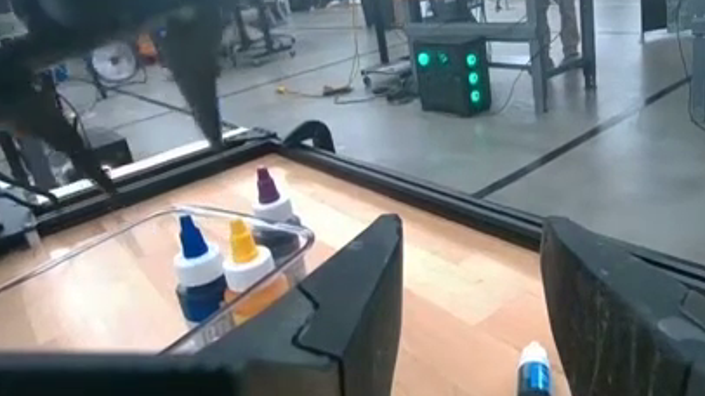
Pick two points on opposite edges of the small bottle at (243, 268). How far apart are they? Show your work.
True size: about 2.8 cm
Edge pixels: (225, 279), (270, 252)
Size in pixels = sqrt((270 - 225)^2 + (279 - 252)^2) = 52 px
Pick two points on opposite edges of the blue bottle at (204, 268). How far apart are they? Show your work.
True size: about 2.6 cm
Edge pixels: (176, 271), (223, 267)
Size in pixels = sqrt((223 - 176)^2 + (271 - 267)^2) = 47 px
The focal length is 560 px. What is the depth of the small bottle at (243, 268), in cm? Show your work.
Distance from the camera = focal length * true size / size in pixels = 560 * 2.8 / 52 = 30.2 cm
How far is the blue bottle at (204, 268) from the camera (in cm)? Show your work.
Distance from the camera = focal length * true size / size in pixels = 560 * 2.6 / 47 = 31.0 cm
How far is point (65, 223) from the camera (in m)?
0.66
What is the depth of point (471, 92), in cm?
351.7
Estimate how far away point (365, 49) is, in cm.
526.2
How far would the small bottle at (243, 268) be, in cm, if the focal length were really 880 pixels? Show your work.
Distance from the camera = focal length * true size / size in pixels = 880 * 2.8 / 52 = 47.4 cm
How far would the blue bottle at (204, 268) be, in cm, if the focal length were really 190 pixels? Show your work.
Distance from the camera = focal length * true size / size in pixels = 190 * 2.6 / 47 = 10.5 cm
